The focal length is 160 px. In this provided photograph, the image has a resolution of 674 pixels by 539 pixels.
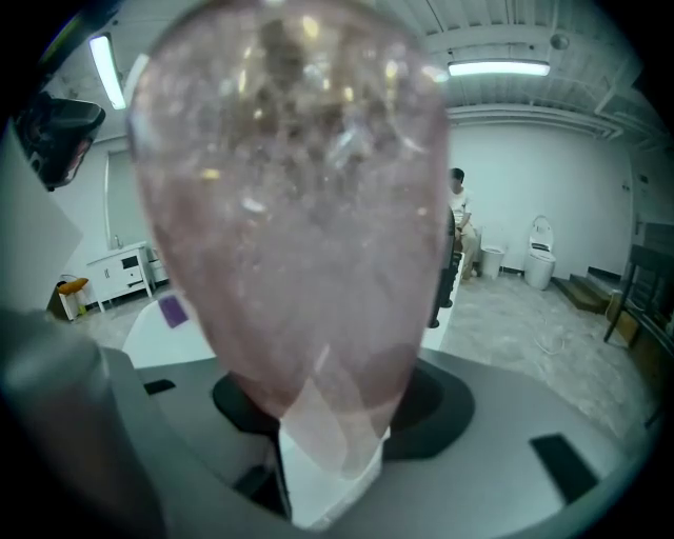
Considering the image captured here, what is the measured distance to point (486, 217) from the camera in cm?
196.0

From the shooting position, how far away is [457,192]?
64.86 inches

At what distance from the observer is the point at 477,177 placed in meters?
1.871

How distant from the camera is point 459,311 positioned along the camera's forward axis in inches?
48.59

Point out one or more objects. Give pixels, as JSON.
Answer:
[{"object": "bottle", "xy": [295, 200]}]

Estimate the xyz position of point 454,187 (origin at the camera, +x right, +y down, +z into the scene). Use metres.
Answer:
(1.431, -1.010, 1.646)

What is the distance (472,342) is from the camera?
891 mm

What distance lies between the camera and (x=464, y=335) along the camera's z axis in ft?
3.157

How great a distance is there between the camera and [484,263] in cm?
178.4

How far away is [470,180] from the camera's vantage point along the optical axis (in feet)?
6.454
